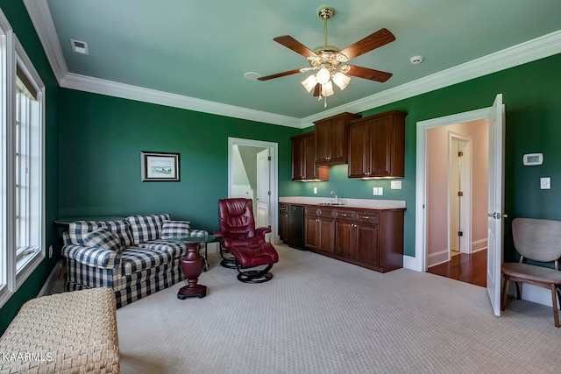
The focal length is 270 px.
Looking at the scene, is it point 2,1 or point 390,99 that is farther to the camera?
point 390,99

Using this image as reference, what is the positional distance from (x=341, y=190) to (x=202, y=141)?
2.74 metres

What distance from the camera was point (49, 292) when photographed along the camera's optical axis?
2.86m

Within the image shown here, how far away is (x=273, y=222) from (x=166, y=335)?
11.9 feet

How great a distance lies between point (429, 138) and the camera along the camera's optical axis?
398 centimetres

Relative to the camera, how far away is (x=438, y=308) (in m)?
2.66

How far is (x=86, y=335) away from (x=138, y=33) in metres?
2.64

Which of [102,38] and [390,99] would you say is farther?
[390,99]

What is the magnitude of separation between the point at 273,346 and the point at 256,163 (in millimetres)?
5117

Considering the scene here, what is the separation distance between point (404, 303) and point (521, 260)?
130 cm

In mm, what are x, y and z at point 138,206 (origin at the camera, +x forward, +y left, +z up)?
(4137, 2201, -300)

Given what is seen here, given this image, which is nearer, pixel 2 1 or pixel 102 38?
pixel 2 1

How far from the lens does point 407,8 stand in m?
2.23

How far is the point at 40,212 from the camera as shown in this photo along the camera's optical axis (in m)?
2.64

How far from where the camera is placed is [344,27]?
2490 mm

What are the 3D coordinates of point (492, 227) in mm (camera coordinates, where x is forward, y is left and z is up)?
(2779, -2212, -421)

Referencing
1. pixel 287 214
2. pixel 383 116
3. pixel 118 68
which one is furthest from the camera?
pixel 287 214

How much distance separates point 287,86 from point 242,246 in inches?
95.1

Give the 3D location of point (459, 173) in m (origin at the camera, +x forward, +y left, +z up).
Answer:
(4.85, -3.27, 0.24)

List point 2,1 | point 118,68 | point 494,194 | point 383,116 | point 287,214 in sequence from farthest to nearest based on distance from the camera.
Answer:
point 287,214, point 383,116, point 118,68, point 494,194, point 2,1

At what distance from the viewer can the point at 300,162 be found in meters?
5.72

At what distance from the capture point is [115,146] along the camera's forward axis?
156 inches

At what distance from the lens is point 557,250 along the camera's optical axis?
2570mm
